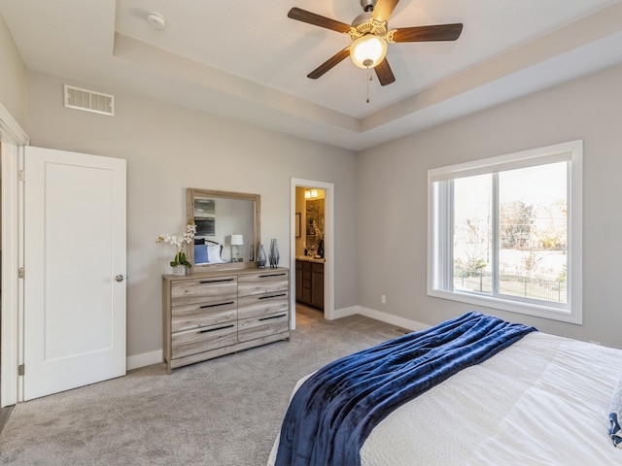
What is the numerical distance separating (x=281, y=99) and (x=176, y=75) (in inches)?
43.8

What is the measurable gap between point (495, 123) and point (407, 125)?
0.98m

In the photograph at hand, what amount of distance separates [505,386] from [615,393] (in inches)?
15.1

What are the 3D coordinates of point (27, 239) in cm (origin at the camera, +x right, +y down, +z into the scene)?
(-231, 5, 242)

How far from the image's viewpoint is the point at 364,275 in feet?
16.2

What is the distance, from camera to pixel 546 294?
3.06 metres

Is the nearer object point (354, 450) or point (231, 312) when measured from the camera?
point (354, 450)

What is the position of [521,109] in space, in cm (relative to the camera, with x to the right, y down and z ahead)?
(221, -130, 312)

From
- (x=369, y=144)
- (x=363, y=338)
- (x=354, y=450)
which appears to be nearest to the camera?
(x=354, y=450)

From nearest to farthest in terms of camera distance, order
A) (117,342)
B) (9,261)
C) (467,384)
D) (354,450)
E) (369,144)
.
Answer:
1. (354,450)
2. (467,384)
3. (9,261)
4. (117,342)
5. (369,144)

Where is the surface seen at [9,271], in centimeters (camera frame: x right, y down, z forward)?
(-239, 30, 236)

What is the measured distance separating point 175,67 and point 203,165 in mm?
1066

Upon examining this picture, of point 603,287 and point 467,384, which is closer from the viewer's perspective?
point 467,384

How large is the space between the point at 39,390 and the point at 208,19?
3.28m

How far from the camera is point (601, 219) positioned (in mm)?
2633

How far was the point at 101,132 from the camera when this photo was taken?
2.89 meters

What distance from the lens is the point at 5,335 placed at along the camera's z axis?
92.2 inches

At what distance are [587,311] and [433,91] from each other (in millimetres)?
2587

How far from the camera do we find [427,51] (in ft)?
8.70

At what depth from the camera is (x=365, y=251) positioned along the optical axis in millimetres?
4914

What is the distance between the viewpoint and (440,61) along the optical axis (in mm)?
2789

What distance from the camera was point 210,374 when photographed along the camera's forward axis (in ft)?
9.50

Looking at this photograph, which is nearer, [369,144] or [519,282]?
[519,282]
